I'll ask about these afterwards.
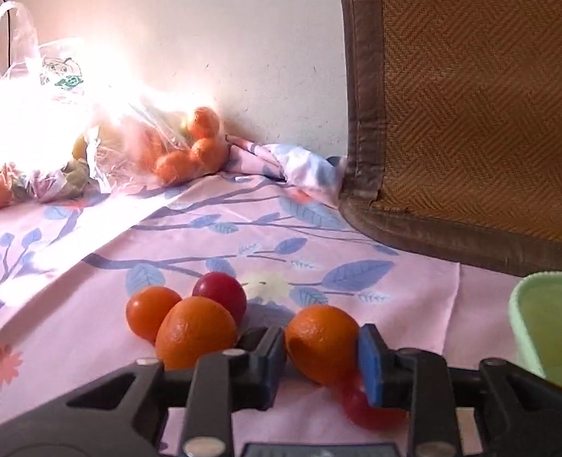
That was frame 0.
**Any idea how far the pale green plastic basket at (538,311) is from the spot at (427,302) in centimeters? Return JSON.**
{"answer_cm": 6.9}

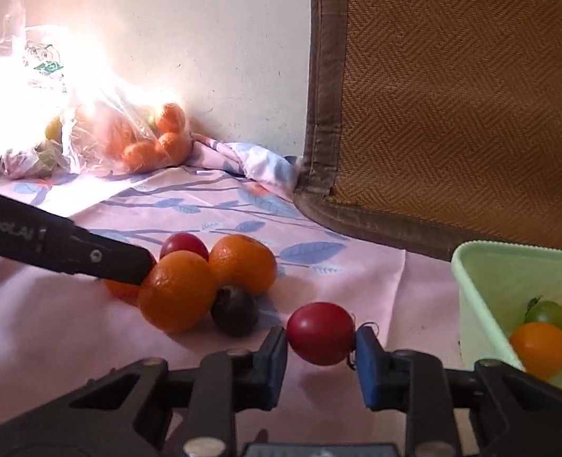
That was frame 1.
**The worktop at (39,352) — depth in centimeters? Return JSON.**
{"answer_cm": 15.7}

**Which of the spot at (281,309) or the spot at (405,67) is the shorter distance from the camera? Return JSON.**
{"answer": "spot at (281,309)"}

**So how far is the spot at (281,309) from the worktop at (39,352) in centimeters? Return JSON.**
{"answer_cm": 13.0}

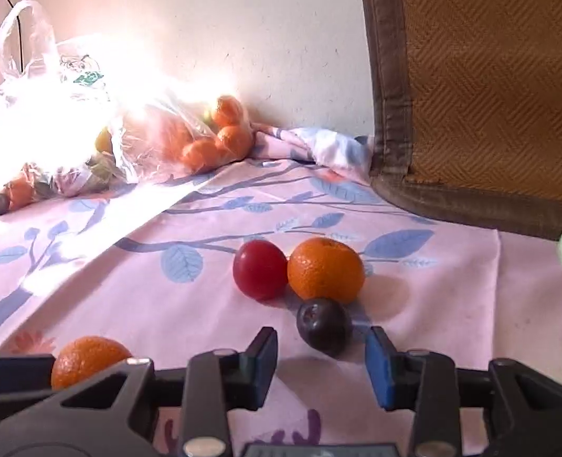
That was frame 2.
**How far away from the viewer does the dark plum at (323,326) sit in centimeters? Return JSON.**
{"answer_cm": 15.8}

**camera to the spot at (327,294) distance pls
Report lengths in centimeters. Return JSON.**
{"answer_cm": 17.8}

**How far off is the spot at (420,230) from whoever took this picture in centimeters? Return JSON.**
{"answer_cm": 25.4}

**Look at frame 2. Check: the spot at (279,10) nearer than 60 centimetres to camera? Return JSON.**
{"answer": true}

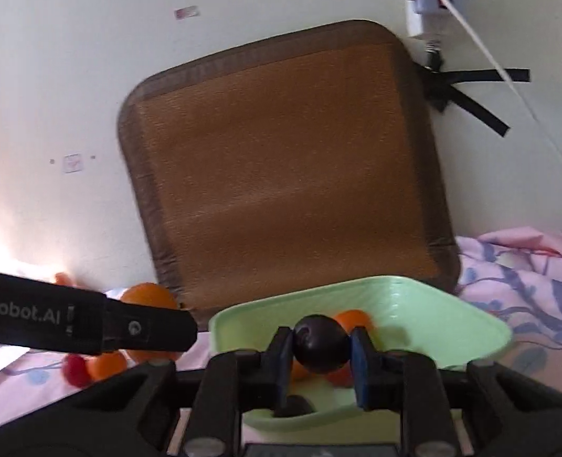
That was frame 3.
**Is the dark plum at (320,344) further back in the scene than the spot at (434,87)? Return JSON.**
{"answer": false}

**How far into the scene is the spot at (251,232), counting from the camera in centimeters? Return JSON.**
{"answer_cm": 47.7}

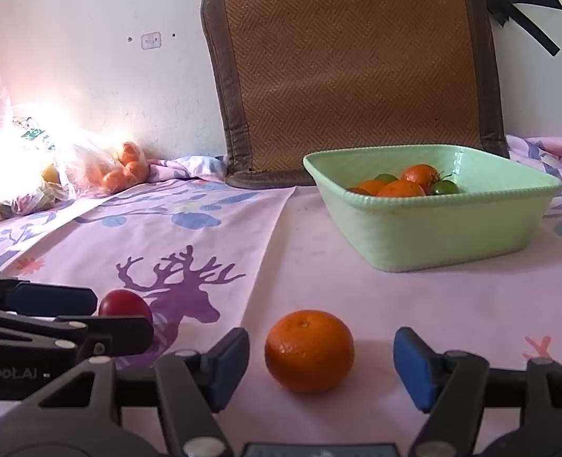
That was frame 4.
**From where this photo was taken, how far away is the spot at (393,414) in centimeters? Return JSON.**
{"answer_cm": 13.8}

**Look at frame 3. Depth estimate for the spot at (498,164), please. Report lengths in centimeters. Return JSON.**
{"answer_cm": 45.4}

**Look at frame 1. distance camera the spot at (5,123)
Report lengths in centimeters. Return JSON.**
{"answer_cm": 35.8}

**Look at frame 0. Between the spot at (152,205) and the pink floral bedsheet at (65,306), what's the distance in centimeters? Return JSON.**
{"answer_cm": 13.4}

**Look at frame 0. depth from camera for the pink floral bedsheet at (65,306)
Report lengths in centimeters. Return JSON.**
{"answer_cm": 21.8}

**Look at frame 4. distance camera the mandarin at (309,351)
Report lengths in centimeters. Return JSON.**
{"answer_cm": 14.6}

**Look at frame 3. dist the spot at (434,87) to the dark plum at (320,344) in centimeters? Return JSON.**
{"answer_cm": 41.1}

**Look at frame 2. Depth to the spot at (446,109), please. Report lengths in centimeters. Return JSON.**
{"answer_cm": 31.5}

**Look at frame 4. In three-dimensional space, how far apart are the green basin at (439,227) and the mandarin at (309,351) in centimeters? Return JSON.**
{"answer_cm": 11.8}

